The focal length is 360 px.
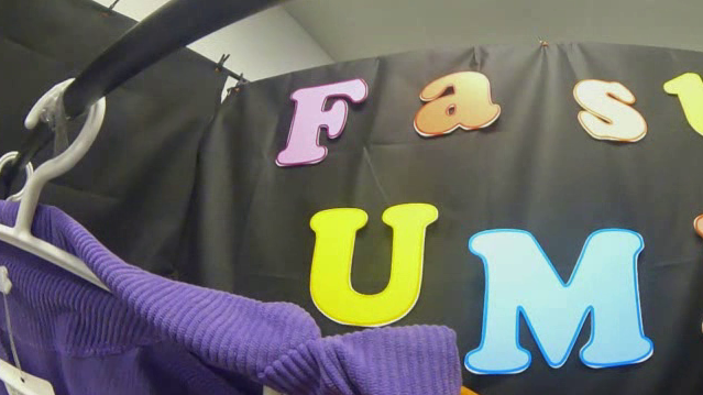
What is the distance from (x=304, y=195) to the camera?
962mm

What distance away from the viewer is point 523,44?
89.9cm

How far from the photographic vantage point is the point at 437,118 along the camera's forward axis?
89.7 cm

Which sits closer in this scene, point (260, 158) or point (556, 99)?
point (556, 99)

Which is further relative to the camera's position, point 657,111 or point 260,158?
point 260,158

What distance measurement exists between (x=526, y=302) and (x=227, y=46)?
1792 mm

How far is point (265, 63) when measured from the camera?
1.890 meters

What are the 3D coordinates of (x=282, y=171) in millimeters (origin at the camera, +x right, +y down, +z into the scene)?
(-207, -89, 1033)

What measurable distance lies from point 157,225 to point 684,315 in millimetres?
1387

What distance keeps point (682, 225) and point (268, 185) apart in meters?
1.067

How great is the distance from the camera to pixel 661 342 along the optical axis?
41.5 cm

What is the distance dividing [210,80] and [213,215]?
0.671 metres

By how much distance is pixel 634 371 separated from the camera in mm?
415

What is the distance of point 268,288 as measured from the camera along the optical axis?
86.5 cm

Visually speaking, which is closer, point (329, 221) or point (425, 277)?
point (425, 277)

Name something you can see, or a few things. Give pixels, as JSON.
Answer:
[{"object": "white hanger", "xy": [53, 256]}]

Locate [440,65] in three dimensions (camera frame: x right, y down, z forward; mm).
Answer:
(251, -459, 981)

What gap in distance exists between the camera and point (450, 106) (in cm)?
89.2
